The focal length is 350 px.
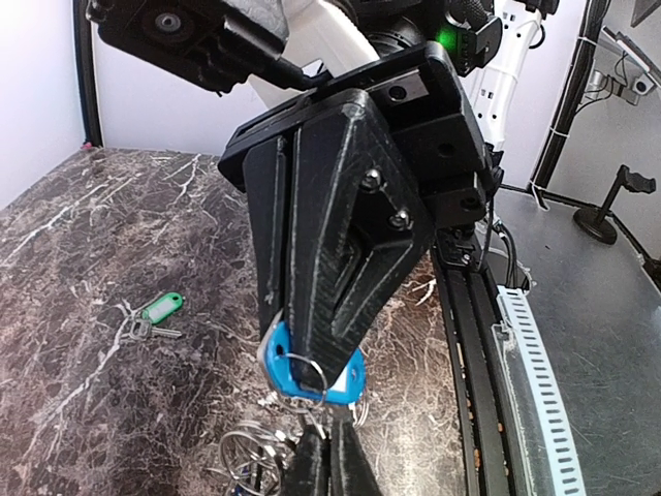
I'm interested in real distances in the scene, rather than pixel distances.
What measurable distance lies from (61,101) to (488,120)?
31.37 inches

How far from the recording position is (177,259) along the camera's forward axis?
40.2cm

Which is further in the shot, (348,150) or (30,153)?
(30,153)

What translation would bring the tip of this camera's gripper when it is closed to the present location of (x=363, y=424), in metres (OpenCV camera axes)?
(0.031, 0.091, 0.177)

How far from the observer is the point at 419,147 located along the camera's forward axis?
116 millimetres

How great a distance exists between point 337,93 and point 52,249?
18.13 inches

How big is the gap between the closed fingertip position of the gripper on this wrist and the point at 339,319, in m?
0.035

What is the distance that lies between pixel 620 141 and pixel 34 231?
1.261m

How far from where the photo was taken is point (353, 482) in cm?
6.4

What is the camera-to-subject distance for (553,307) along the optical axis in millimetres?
402

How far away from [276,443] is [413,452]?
0.112m

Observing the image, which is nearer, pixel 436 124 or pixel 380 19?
pixel 436 124

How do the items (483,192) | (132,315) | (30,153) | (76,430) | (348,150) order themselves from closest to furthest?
(348,150) < (483,192) < (76,430) < (132,315) < (30,153)

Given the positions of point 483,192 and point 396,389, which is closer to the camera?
point 483,192

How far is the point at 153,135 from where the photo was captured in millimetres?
712

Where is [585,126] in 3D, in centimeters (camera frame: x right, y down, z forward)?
(65.0, -30.5, 67.2)

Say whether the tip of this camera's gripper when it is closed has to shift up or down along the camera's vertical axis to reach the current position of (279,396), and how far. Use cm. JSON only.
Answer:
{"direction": "down", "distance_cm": 7.0}

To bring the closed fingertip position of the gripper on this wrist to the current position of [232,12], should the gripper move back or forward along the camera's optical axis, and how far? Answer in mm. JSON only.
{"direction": "back", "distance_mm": 18}

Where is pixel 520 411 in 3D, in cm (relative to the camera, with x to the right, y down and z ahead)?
(19.0, 15.6, 28.0)

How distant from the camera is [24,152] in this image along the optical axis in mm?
497

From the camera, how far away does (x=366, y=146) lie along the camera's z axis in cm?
10.2

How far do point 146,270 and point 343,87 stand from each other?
1.143 feet

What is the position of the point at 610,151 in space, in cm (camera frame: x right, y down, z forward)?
(76.1, -25.9, 69.3)

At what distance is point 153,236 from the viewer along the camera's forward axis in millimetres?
429

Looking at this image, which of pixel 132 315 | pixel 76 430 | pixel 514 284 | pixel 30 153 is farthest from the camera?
pixel 30 153

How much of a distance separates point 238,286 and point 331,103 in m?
0.302

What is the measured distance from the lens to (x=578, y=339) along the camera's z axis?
357 mm
